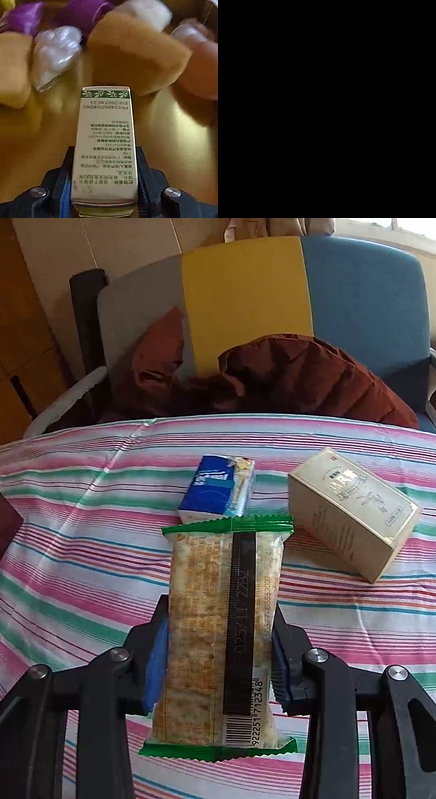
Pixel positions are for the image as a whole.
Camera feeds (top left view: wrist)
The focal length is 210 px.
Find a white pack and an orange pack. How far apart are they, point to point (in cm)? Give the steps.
White pack: pixel (55, 56), depth ≈ 15.2 cm
Orange pack: pixel (211, 70), depth ≈ 16.9 cm
Offset in the image plane ≈ 13.3 cm
Depth offset = 16.9 − 15.2 = 1.7 cm
Distance = √(offset in the image plane² + depth offset²) = √(13.3² + 1.7²) = 13.4 cm
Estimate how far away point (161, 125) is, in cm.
17.7
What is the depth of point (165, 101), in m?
0.191
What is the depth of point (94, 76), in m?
0.190
